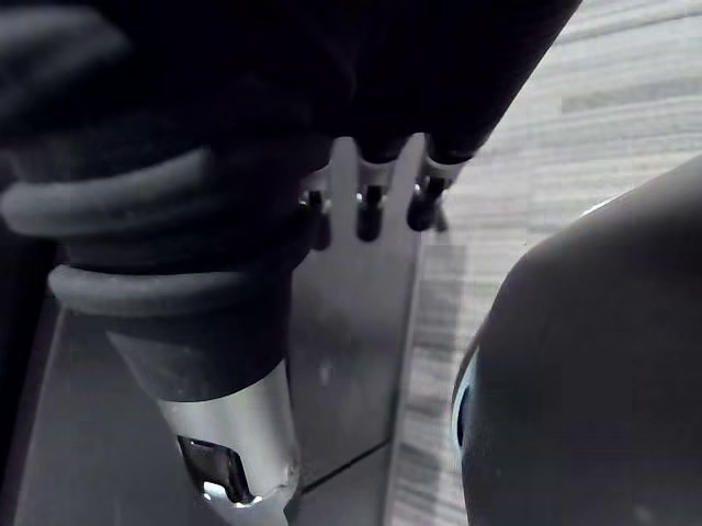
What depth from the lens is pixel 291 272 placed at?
0.066 metres

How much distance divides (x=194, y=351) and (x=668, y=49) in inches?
31.36

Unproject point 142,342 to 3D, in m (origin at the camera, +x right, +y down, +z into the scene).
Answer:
(-0.037, 0.012, 0.061)

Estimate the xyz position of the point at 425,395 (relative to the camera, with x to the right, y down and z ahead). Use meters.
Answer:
(0.151, 0.223, 0.622)

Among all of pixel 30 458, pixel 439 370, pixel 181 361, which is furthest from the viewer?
pixel 439 370

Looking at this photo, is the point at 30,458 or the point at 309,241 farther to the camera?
the point at 30,458

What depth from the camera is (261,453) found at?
90mm

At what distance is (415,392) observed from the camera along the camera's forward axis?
2.079ft

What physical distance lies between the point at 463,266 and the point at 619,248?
452 mm

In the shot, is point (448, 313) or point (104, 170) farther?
point (448, 313)

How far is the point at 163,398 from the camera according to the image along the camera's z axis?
0.235ft

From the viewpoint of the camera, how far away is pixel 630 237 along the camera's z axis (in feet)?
0.584

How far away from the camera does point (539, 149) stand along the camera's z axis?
57.9 centimetres

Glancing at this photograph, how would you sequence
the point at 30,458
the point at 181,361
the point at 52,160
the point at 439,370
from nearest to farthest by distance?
the point at 52,160 → the point at 181,361 → the point at 30,458 → the point at 439,370

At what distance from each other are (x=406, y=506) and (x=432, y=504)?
0.051 meters

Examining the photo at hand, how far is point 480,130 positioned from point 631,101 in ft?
2.150

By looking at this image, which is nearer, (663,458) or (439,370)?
(663,458)

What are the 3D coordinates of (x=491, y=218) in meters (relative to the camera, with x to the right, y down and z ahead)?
(0.269, -0.105, 0.607)

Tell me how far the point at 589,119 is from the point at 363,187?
61.3 cm

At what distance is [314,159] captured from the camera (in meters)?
0.061

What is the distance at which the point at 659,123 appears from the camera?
0.508 metres

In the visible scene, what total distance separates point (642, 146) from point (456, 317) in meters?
0.391

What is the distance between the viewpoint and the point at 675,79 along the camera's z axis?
0.505m
